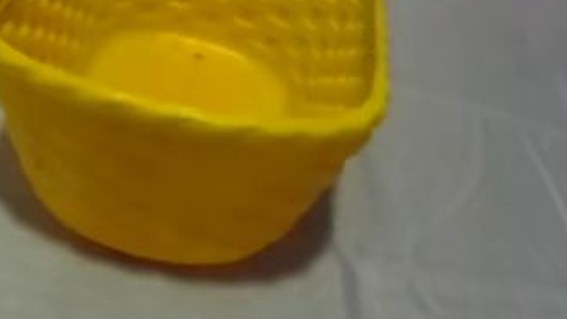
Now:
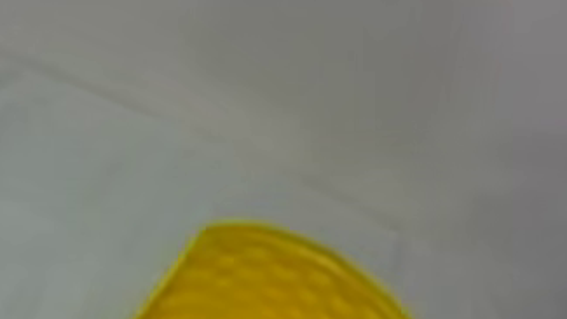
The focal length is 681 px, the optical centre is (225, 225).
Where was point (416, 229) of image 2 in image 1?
out of view
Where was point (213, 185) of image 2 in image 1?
out of view
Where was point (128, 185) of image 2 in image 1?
out of view
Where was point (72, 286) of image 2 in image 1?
out of view
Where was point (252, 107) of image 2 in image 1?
out of view
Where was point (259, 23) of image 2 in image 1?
out of view
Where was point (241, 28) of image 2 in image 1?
out of view
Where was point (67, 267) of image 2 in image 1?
out of view
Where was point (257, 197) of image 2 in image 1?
out of view
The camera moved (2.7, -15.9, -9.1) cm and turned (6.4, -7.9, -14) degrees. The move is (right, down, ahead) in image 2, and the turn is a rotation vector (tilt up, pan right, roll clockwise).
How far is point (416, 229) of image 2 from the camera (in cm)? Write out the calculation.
Match in image 1: out of view, so can't triangulate
Depth ~ 68.4 cm
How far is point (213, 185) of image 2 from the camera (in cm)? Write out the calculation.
Match in image 1: out of view, so can't triangulate
Depth ~ 65.2 cm
